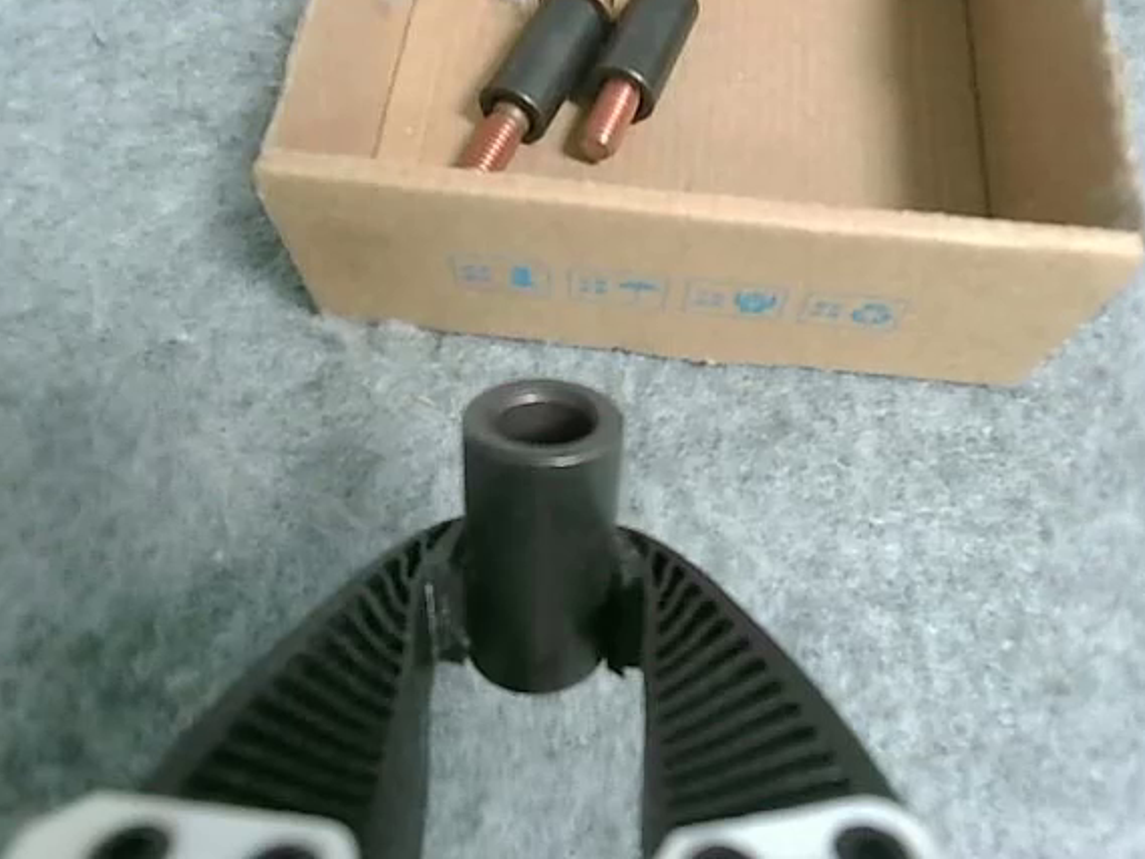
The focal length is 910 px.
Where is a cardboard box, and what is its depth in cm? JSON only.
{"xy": [878, 180], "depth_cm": 21.6}
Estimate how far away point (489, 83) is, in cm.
21.0
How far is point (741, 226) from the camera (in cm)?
15.1
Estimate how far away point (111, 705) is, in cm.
16.3
